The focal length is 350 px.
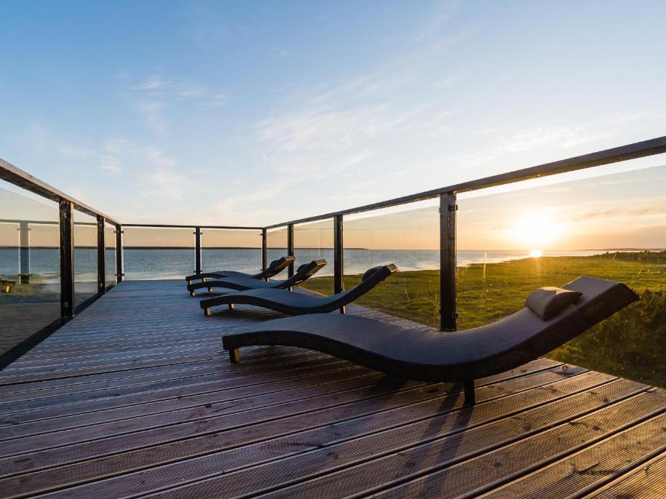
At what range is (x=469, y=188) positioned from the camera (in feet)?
9.71

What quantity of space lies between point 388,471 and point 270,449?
442 millimetres

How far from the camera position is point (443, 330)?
9.93ft

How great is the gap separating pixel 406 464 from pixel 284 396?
0.78 metres

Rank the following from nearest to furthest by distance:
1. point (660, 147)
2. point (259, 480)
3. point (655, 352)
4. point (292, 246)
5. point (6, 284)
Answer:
1. point (259, 480)
2. point (660, 147)
3. point (655, 352)
4. point (6, 284)
5. point (292, 246)

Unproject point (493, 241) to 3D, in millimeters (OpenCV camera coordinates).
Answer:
(1558, -73, 3471)

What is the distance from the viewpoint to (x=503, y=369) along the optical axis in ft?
5.36

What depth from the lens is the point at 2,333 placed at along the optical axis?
2462 mm

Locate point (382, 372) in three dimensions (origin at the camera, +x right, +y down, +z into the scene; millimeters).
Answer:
(255, 636, 1839)

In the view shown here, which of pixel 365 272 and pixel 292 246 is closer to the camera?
pixel 365 272

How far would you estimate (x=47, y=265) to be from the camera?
3.61 m

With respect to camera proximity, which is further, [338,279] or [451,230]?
[338,279]

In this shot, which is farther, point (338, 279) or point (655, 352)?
point (338, 279)

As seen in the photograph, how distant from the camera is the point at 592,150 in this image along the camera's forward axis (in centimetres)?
210

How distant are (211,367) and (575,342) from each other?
8.09 ft

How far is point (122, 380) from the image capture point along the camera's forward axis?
2097 millimetres

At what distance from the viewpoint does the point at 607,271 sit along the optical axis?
2520 mm

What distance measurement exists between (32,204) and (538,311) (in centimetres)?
414

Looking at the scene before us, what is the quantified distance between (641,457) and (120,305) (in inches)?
218

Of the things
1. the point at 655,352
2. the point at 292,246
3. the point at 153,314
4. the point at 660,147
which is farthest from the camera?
the point at 292,246

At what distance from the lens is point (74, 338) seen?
124 inches

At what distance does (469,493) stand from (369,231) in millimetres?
3730

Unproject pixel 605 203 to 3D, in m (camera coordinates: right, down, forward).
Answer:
(1.93, -0.33, 2.56)
